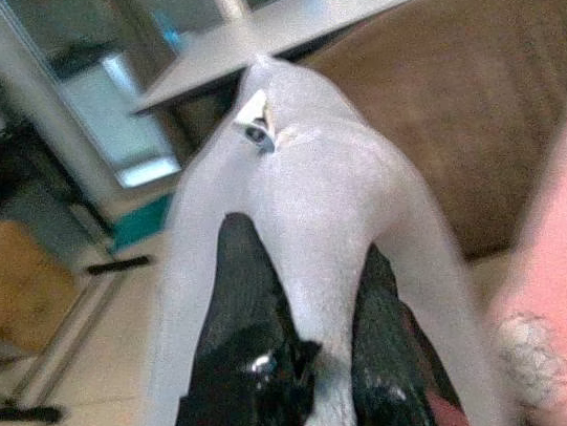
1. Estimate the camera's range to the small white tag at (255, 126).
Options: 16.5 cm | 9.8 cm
9.8 cm
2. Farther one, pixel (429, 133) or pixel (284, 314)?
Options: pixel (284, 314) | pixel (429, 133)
pixel (429, 133)
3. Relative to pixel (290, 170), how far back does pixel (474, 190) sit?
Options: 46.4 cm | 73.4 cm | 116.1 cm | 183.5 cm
46.4 cm
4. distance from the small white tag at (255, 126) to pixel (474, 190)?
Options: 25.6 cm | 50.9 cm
50.9 cm
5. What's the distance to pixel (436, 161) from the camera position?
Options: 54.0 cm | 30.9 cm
54.0 cm
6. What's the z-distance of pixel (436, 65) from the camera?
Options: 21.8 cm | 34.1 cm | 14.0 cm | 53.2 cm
53.2 cm
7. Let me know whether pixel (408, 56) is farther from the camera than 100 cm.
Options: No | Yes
No
